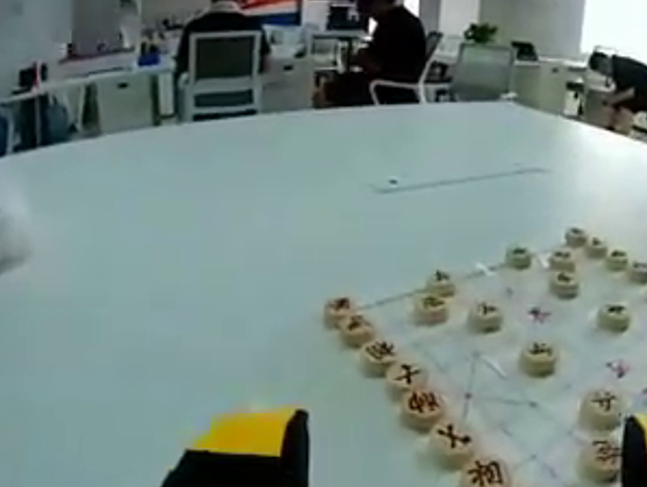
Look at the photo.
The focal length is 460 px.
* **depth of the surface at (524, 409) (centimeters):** 25.1
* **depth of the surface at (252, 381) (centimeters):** 29.7
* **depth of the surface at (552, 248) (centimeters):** 43.3
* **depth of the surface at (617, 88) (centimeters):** 339.4
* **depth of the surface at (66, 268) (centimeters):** 43.9
